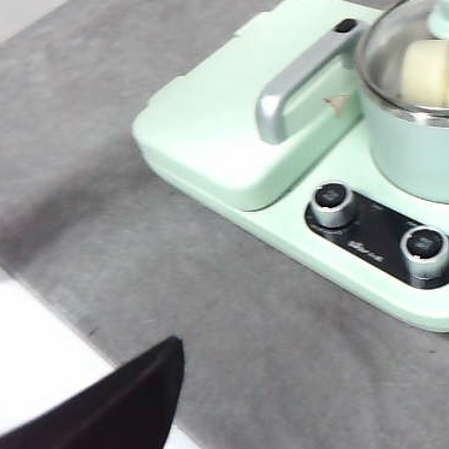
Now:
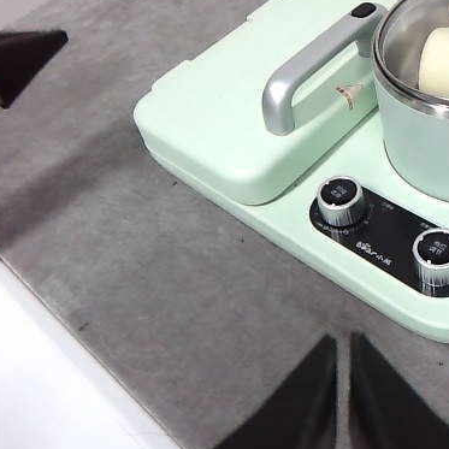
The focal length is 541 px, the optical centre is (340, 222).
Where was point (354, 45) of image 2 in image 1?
[338, 58]
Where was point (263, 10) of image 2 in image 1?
[249, 26]
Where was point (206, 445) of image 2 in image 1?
[216, 436]
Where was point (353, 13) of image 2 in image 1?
[336, 29]
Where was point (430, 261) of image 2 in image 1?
[418, 256]
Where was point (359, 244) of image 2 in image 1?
[352, 244]
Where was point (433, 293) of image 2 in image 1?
[422, 285]
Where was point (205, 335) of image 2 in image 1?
[209, 335]
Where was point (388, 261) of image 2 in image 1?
[379, 258]
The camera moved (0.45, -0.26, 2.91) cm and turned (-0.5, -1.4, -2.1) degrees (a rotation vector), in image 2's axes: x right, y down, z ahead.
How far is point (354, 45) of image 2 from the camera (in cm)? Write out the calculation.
Same point in image 1: (338, 58)
Lens distortion: small
With the camera's turn undone = (338, 58) rotated by (0.5, 1.4, 2.1) degrees = (357, 53)
Parallax in y = 53 - 45 = 8 px, too small to triangulate
Depth by eye ≈ 43.7 cm
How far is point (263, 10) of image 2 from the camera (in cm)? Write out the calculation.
Same point in image 1: (249, 26)
Lens distortion: small
With the camera's turn undone = (249, 26) rotated by (0.5, 1.4, 2.1) degrees = (270, 18)
Parallax in y = 18 - 10 = 8 px, too small to triangulate
Depth by eye ≈ 53.7 cm
